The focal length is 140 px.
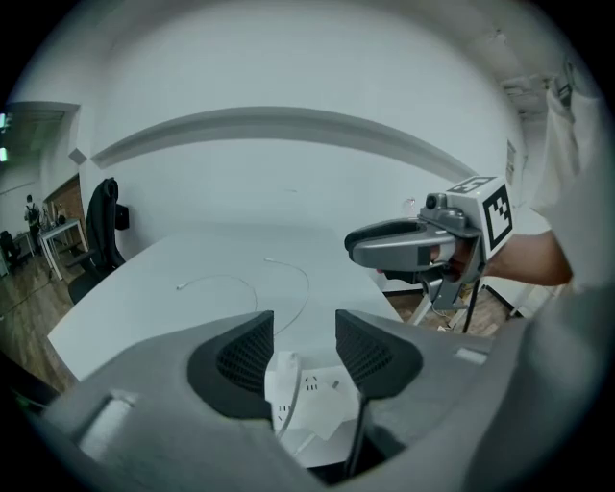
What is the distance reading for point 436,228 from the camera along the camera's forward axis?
0.124 meters

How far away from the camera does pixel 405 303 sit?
1.546 metres

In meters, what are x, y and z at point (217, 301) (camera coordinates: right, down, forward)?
(-0.237, 0.153, 0.335)

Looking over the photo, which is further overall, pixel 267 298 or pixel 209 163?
pixel 209 163

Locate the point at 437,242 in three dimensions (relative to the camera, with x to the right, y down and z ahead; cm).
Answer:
(11.8, -0.1, 10.5)

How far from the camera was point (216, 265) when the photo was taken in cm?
48.1

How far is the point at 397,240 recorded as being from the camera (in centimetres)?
12.3

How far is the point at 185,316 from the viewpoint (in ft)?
0.880

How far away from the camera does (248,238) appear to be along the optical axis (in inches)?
29.02

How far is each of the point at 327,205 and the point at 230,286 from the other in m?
0.852

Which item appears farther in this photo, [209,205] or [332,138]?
[209,205]

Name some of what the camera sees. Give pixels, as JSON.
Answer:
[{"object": "office chair", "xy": [101, 230]}, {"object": "power strip", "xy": [322, 395]}, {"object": "white charger", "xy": [282, 370]}, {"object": "dark cord", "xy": [357, 428]}]

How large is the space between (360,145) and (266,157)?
66.7cm

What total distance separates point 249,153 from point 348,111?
0.685 meters

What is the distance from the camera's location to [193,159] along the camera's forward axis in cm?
82.3

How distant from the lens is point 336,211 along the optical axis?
105.9 cm

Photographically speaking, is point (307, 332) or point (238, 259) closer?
point (307, 332)

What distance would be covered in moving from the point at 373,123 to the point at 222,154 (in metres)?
1.025
